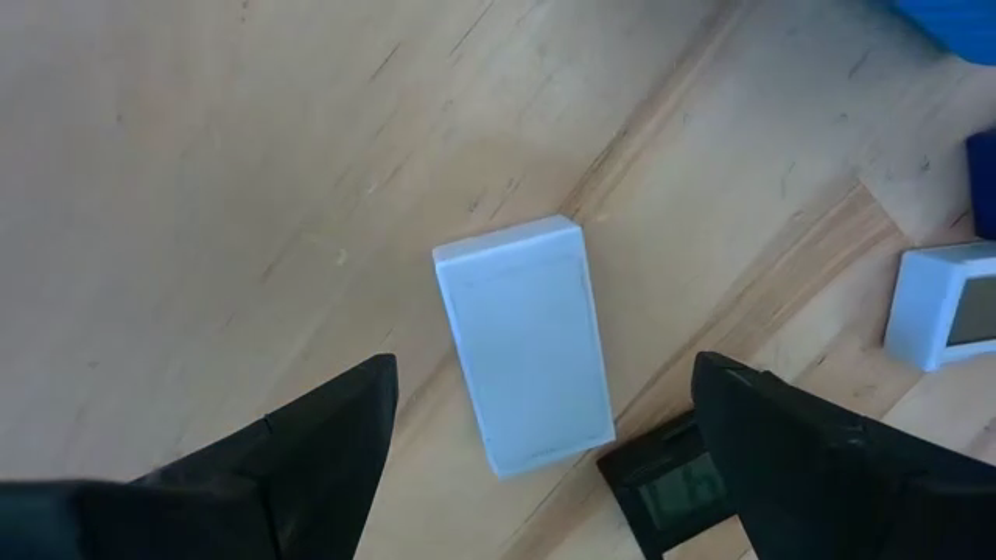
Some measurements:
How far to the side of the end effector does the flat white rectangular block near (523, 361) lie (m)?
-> Left by 0.005 metres
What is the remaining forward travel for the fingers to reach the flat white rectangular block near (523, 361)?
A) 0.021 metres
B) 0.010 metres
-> B)
